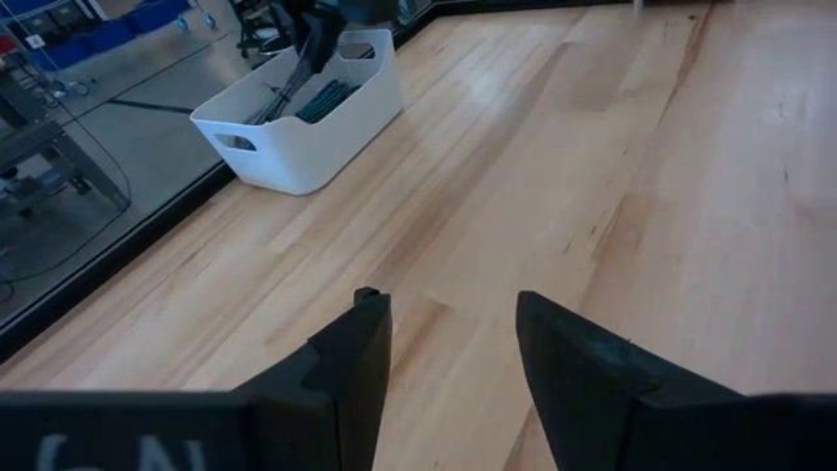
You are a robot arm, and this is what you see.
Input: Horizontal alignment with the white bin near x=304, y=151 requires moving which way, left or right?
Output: Left
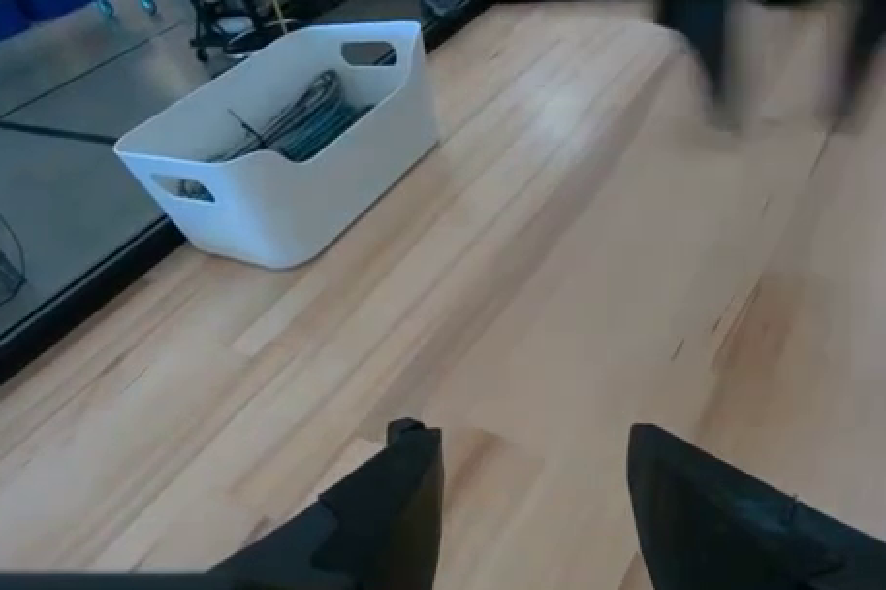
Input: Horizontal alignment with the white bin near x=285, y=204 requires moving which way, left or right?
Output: Left
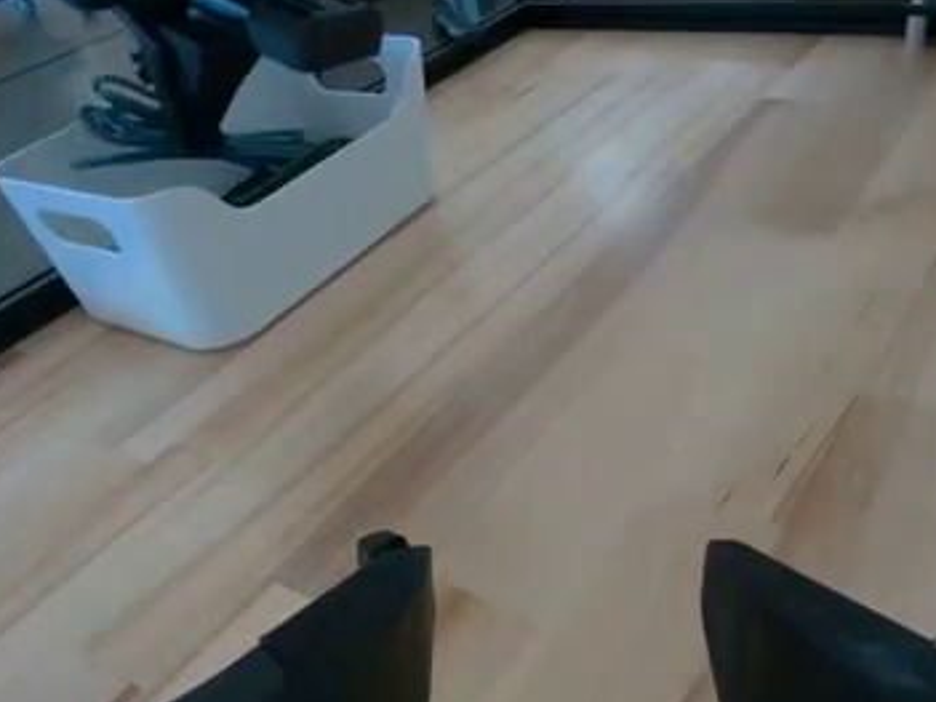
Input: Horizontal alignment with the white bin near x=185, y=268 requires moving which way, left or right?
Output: Left
